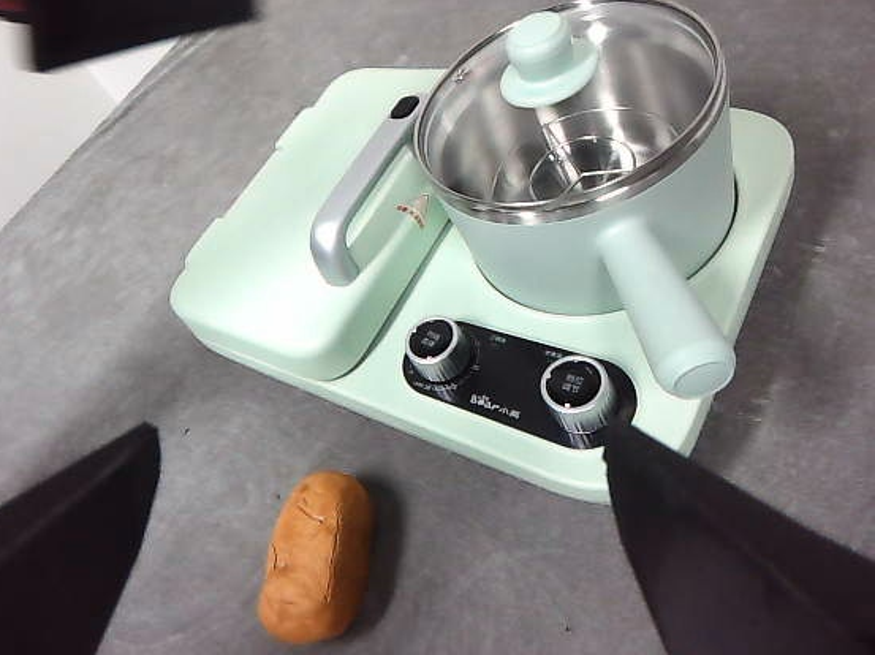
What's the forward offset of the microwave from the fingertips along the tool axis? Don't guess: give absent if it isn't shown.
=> absent
How far should the hand move laterally to line up with the mint-green small steamer at (x=576, y=268)? Don't guess: give absent if it isn't shown.
=> 9.7 cm to the right
Quick one: is the orange-brown potato at (x=315, y=556) leftward of the tool tip? Don't guess: give absent if it isn't shown.
=> Yes
